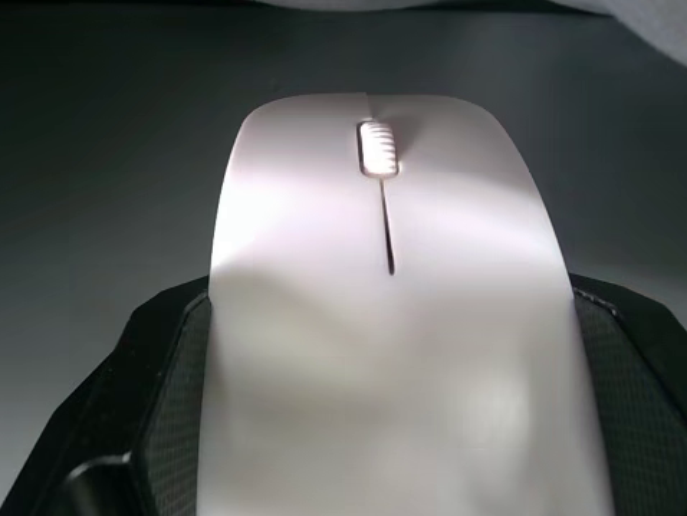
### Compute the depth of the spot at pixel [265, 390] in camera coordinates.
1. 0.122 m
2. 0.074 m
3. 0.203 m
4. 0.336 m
2. 0.074 m

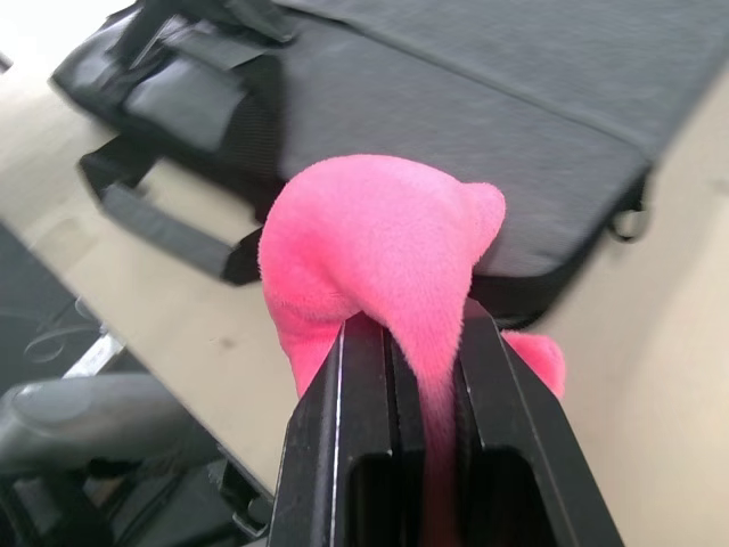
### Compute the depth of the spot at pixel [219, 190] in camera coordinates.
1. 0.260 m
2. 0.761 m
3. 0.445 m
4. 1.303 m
1. 0.260 m

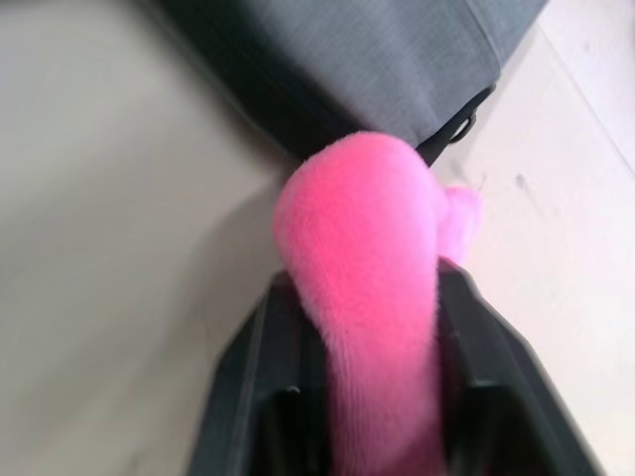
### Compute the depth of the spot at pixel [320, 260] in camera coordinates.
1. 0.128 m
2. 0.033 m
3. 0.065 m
3. 0.065 m

